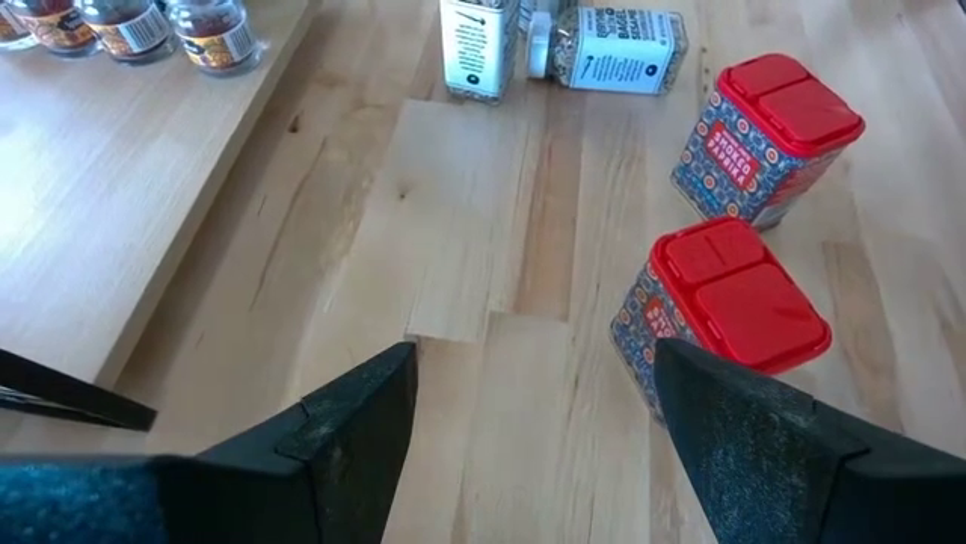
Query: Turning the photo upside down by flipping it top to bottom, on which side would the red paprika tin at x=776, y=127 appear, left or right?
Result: right
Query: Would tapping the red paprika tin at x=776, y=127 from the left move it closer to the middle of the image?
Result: no
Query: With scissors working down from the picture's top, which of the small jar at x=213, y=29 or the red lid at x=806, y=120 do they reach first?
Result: the small jar
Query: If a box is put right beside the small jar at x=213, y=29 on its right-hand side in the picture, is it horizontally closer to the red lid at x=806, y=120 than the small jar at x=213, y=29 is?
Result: yes
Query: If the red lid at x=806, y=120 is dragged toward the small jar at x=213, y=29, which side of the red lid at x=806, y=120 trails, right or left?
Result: right
